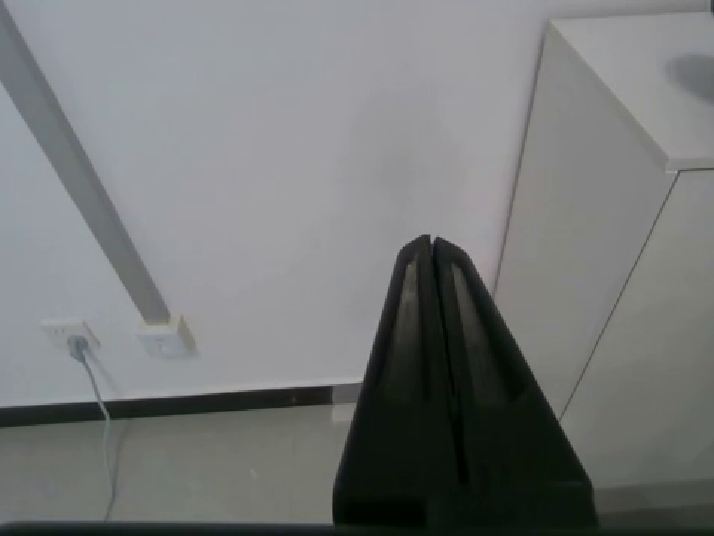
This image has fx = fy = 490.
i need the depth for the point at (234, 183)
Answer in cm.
65.7
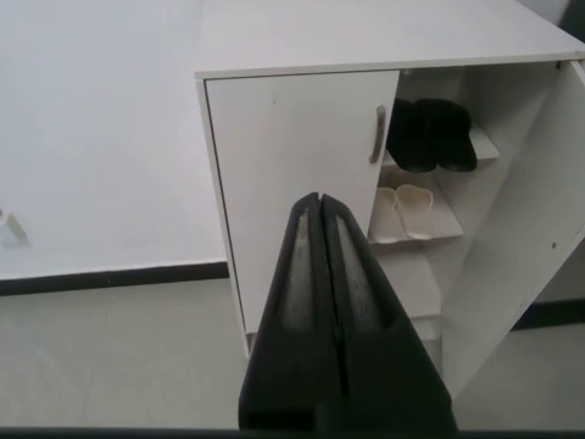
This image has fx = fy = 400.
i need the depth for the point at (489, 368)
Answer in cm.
105.8
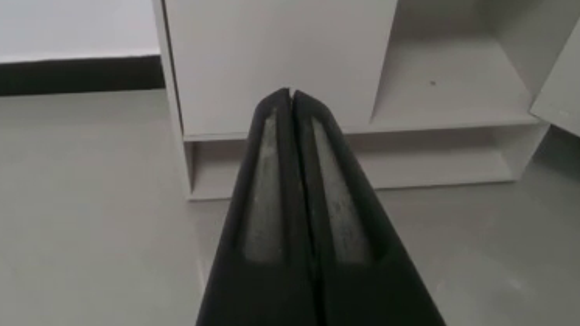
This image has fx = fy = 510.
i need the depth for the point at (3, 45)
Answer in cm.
81.5
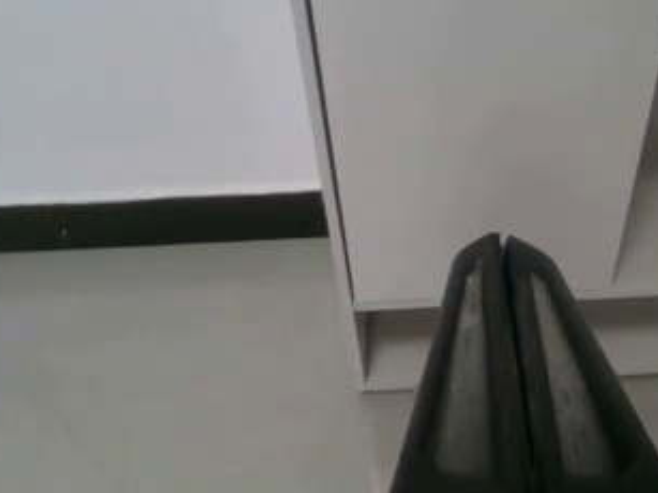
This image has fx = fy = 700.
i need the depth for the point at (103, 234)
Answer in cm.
97.1
